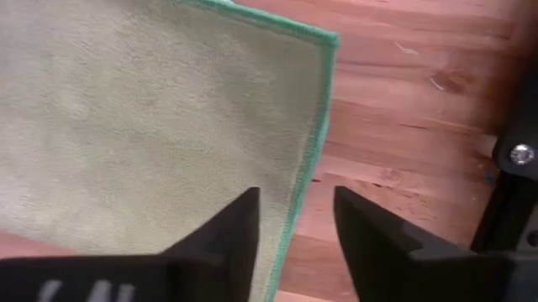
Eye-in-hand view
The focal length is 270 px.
Operator check: the green hem near x=318, y=143 left or right of TCP? Use a full sentence.
Answer:
From the hand's current position, the green hem near x=318, y=143 is to the right.
